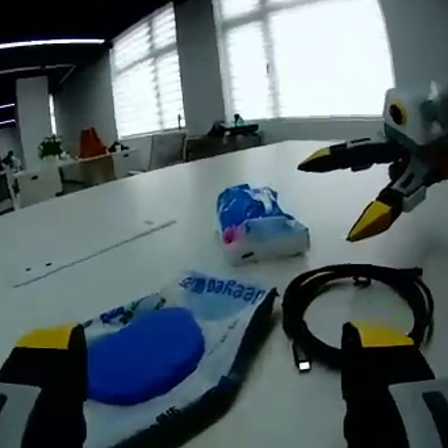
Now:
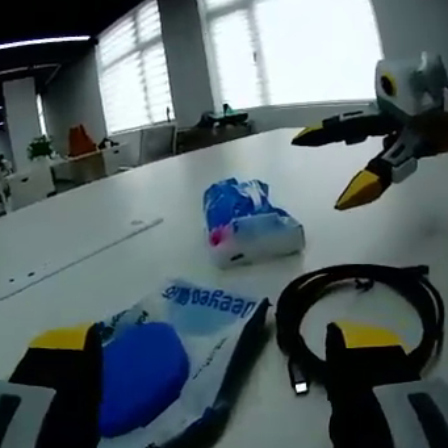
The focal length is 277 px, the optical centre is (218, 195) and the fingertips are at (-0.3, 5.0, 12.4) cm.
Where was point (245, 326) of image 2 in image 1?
[254, 311]
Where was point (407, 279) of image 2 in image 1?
[403, 279]
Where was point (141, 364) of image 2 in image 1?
[161, 341]
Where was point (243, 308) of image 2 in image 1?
[254, 295]
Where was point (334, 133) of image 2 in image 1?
[340, 159]
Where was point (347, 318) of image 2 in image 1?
[354, 315]
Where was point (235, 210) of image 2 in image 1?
[247, 213]
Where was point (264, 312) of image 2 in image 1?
[272, 300]
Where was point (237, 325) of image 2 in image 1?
[247, 310]
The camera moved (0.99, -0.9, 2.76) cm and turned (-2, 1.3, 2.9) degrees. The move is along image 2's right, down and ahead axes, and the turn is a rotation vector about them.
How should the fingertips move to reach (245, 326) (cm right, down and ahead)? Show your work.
Same point in image 1: (254, 311)
Lens distortion: too large to triangulate
Depth by eye ≈ 16.3 cm
Right of the camera ≈ 1.7 cm
Down from the camera ≈ 8.4 cm
Offset = (right, down, depth) - fingertips = (1.7, 8.4, 16.3) - (-0.3, 5.0, 12.4) = (2.0, 3.4, 3.9) cm
If I closed now, would that point be between the fingertips? no
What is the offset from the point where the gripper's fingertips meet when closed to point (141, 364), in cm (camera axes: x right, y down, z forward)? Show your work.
Same point in image 1: (161, 341)
Lens distortion: too large to triangulate
Depth by eye ≈ 14.7 cm
Right of the camera ≈ -4.9 cm
Down from the camera ≈ 10.8 cm
Offset = (right, down, depth) - fingertips = (-4.9, 10.8, 14.7) - (-0.3, 5.0, 12.4) = (-4.6, 5.8, 2.3) cm
If I closed now, would that point be between the fingertips? no
